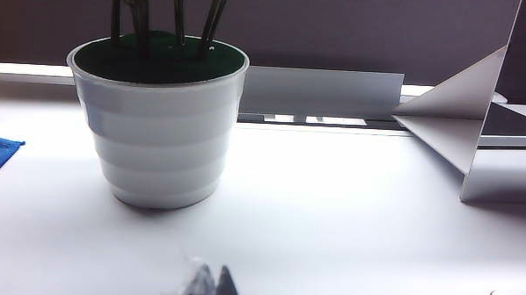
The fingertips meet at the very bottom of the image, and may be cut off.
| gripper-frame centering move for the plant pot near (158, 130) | 68 mm left, 83 mm down. |
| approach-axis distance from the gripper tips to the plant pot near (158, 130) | 214 mm. |
